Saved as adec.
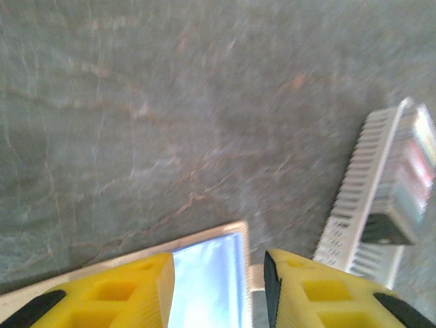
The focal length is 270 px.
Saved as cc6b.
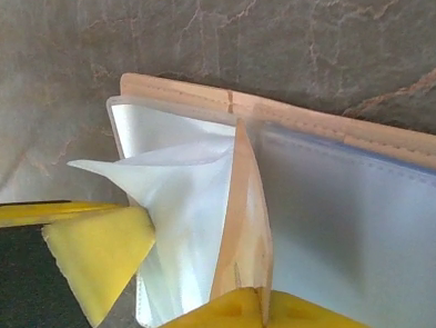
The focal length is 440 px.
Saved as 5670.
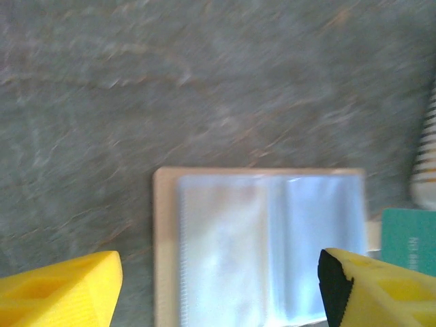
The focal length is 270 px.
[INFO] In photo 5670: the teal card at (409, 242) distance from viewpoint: 11.2 cm
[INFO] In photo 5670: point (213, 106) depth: 17.2 cm
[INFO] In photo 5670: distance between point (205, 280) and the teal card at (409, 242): 10.1 cm
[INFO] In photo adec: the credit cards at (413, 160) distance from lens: 27.8 cm
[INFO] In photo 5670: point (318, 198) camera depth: 18.9 cm
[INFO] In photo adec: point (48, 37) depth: 13.6 cm
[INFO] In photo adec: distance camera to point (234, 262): 20.4 cm
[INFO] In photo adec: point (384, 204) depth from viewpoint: 25.2 cm
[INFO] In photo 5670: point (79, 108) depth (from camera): 14.2 cm
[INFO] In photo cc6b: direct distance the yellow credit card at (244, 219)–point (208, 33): 5.7 cm
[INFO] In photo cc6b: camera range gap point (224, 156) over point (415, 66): 4.8 cm
